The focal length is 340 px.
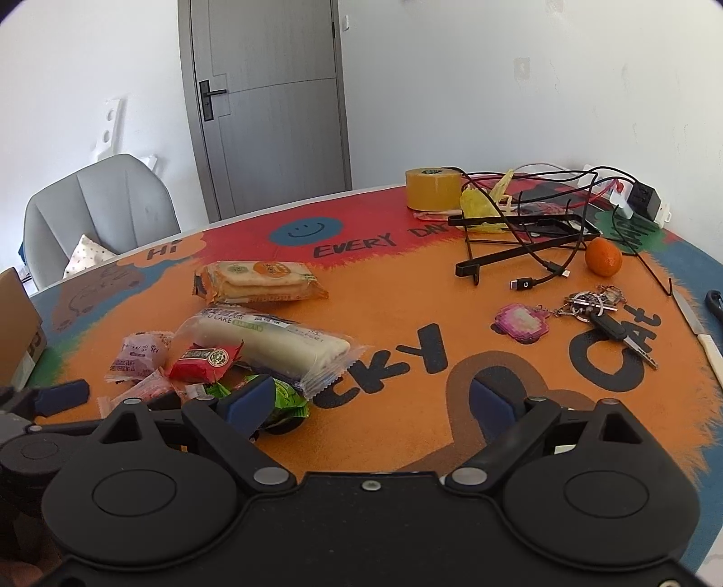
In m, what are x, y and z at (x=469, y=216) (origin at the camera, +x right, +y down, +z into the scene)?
(0.122, -0.102, 0.401)

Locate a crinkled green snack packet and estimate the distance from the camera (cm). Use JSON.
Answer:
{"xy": [285, 399], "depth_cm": 17.1}

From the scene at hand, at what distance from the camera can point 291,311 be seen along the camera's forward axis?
28.4 cm

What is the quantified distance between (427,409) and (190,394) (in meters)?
0.146

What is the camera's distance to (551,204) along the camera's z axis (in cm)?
41.7

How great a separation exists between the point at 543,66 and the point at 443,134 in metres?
0.492

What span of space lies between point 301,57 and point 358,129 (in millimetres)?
564

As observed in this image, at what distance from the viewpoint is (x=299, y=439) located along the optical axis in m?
0.180

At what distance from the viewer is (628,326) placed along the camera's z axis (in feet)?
0.765

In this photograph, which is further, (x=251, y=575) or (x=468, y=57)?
(x=468, y=57)

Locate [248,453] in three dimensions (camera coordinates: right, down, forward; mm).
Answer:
(-26, 33, 63)

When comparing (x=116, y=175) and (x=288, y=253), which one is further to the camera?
(x=116, y=175)

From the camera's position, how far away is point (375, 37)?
3.871 ft

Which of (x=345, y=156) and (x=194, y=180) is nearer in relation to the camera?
(x=194, y=180)

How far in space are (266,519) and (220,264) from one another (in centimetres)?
25.2

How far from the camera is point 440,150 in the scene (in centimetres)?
107.9

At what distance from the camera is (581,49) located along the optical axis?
45.0 centimetres

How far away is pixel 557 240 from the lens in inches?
13.75
